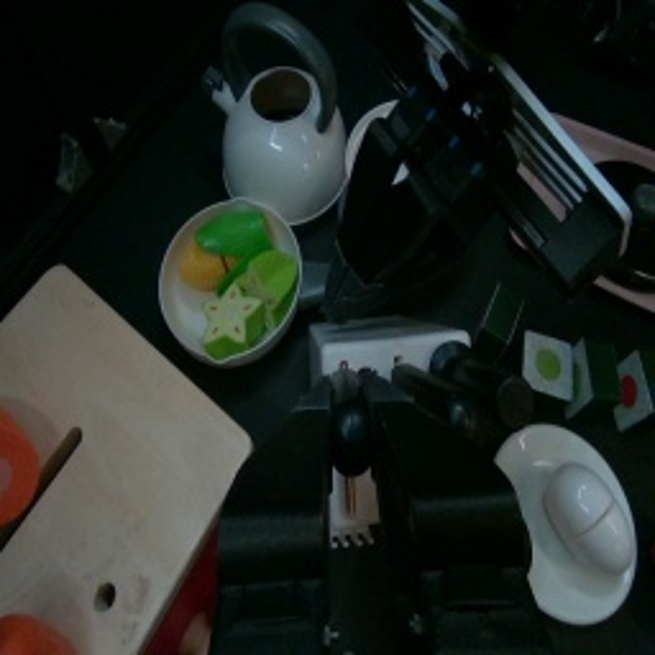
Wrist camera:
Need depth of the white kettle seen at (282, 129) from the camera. Approximately 332 millimeters
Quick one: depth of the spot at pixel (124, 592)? Approximately 162 millimeters
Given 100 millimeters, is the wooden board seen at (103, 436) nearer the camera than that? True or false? False
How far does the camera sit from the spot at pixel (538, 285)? Approximately 342 millimeters
